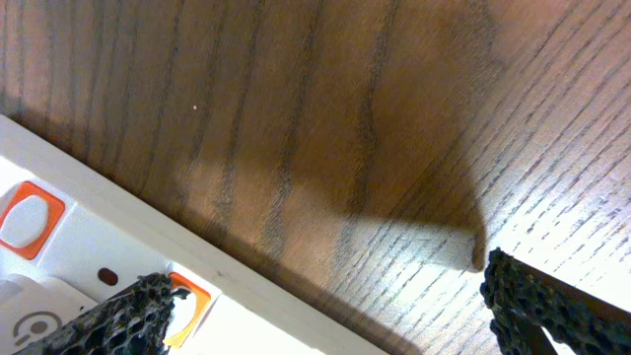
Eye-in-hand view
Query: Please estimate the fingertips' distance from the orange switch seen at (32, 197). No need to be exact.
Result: 9 cm from the fingertips.
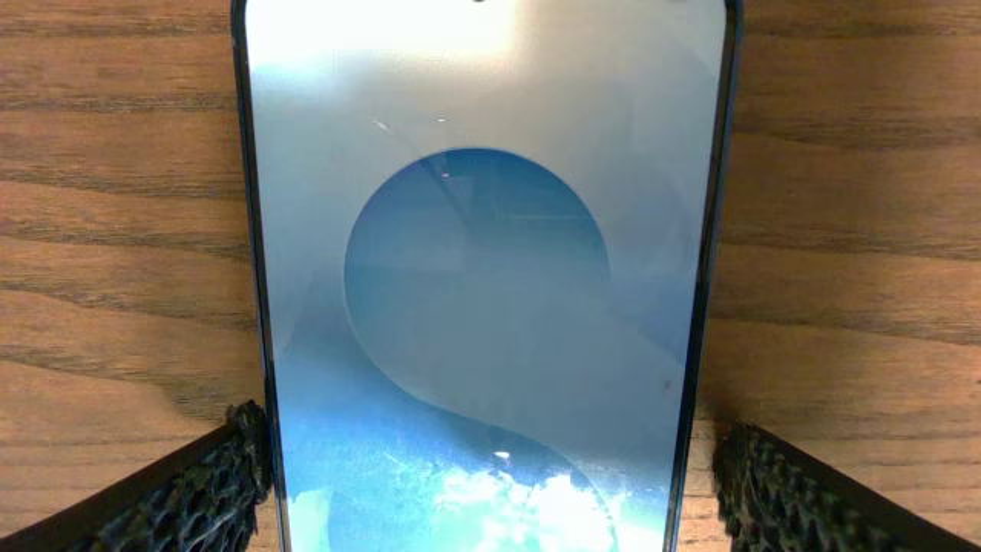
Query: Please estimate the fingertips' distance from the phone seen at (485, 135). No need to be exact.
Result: 6 cm from the fingertips.
